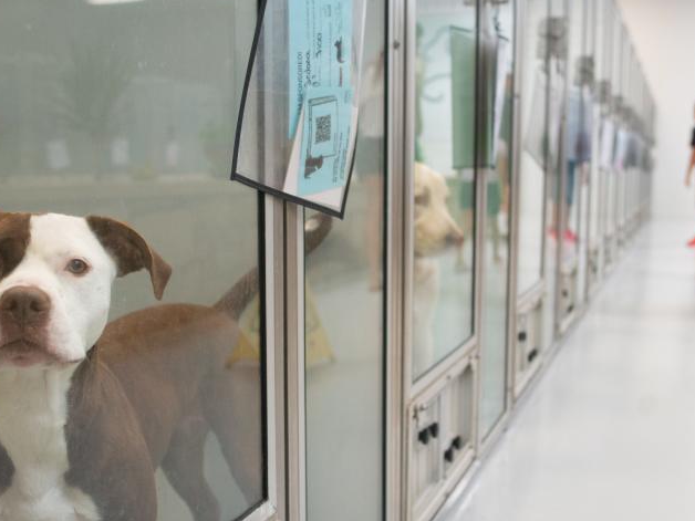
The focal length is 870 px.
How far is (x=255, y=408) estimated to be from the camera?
118cm

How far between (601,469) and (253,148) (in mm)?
1740

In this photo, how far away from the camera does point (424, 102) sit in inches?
78.3

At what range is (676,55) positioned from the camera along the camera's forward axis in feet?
43.8

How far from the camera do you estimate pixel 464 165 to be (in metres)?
2.30

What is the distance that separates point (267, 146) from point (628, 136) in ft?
23.5

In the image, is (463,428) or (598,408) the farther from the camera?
(598,408)

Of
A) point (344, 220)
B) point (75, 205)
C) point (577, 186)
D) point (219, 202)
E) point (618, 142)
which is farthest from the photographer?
point (618, 142)

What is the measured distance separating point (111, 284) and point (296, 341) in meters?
0.39

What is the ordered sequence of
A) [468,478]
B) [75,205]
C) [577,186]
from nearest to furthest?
1. [75,205]
2. [468,478]
3. [577,186]

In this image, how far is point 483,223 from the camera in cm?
245

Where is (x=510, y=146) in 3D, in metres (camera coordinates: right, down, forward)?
(0.54, -0.38, 2.88)

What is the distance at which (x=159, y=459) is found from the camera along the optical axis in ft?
3.26

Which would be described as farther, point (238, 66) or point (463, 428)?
point (463, 428)

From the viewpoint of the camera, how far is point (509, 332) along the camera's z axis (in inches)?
114

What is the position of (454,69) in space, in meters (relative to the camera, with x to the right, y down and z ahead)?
(0.27, -0.48, 2.17)

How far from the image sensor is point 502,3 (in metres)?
2.46

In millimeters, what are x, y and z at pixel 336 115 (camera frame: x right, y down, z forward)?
(-15, -215, 1288)

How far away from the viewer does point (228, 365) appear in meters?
1.13

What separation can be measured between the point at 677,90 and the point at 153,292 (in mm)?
13876

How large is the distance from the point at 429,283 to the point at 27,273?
1.38 m

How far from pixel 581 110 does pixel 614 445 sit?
2299 millimetres

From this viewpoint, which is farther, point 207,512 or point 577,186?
point 577,186
